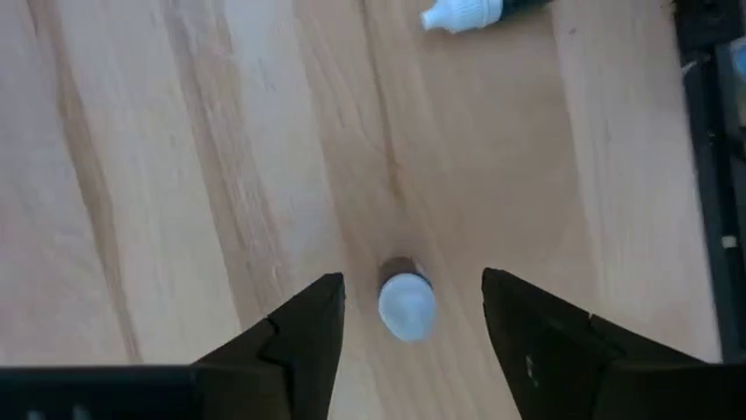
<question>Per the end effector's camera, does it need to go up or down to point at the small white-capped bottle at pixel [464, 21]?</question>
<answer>up</answer>
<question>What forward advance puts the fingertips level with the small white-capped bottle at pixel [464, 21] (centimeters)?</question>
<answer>about 4.4 cm</answer>
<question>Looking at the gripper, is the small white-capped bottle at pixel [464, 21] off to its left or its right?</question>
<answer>right</answer>
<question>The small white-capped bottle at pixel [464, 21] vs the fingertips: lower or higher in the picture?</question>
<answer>higher</answer>
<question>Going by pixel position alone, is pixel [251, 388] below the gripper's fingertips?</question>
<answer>yes</answer>
